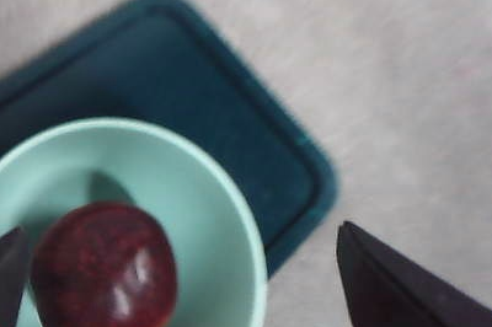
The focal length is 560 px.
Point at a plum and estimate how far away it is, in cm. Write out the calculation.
Position in the image: (106, 280)
Opposite edges: (34, 299), (175, 261)
Size in the image = sqrt((175 - 34)**2 + (299 - 261)**2) = 146 px
Real size ~ 5.6 cm
Distance = focal length * real size / size in the image = 560 * 5.6 / 146 = 21.5 cm
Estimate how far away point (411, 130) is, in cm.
34.8
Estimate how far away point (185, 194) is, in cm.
25.7
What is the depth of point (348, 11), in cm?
37.0
